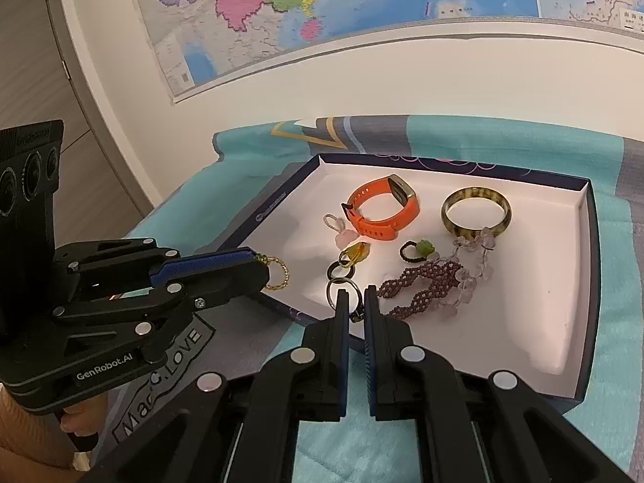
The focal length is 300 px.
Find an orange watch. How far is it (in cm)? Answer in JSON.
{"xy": [385, 229], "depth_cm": 24.1}
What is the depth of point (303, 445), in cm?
14.1
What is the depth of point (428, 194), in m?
0.28
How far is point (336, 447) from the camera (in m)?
0.14
